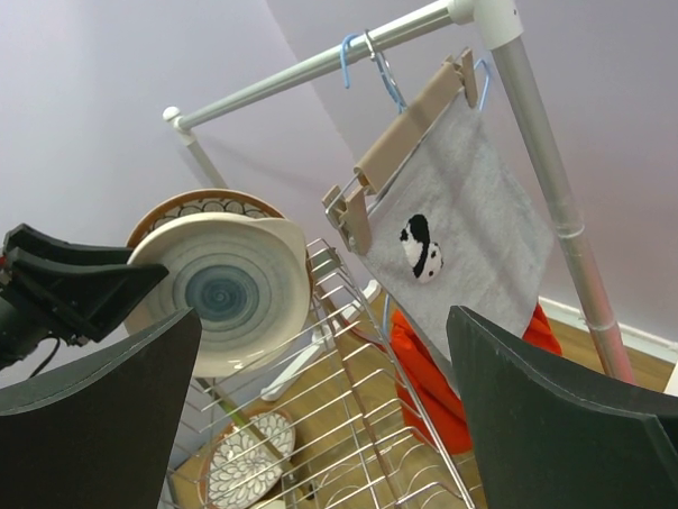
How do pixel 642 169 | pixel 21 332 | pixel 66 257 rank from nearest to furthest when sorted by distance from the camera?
pixel 21 332 < pixel 66 257 < pixel 642 169

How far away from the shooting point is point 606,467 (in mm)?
61

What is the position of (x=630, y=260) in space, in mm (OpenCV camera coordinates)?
(395, 8, 592)

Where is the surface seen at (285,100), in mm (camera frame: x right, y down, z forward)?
(-110, -318, 913)

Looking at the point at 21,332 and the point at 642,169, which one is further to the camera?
the point at 642,169

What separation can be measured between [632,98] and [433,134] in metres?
0.22

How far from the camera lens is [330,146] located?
98.4 cm

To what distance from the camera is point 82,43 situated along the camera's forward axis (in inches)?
28.40

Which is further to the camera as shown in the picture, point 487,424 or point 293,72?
point 293,72

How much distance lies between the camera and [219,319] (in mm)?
469

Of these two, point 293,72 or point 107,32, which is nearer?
point 293,72

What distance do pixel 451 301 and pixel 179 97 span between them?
2.120 feet

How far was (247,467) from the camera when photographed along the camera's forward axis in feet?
2.64

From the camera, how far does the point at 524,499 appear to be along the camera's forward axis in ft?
0.29

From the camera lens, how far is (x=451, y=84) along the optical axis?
44.6 centimetres

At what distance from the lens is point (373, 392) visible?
2.685 feet

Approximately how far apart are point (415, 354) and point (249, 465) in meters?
0.53

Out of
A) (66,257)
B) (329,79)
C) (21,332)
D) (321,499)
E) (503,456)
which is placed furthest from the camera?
(329,79)

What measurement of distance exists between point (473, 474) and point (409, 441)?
0.421ft

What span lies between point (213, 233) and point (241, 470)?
57.5 cm

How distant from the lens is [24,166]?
71.5 cm

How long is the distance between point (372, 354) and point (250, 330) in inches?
18.25

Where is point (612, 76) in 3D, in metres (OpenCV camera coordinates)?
(0.287, -0.186, 0.460)
